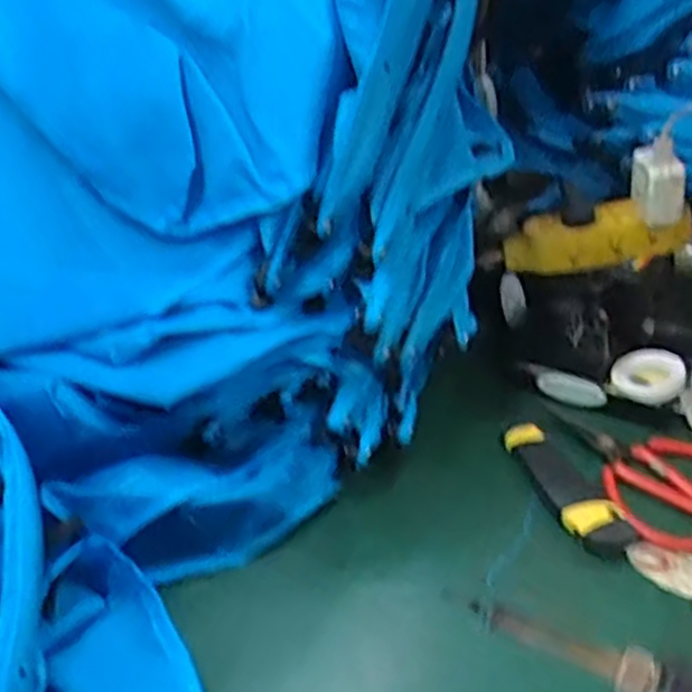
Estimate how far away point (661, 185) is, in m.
0.712
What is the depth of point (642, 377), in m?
0.734
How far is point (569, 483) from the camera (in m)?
0.652
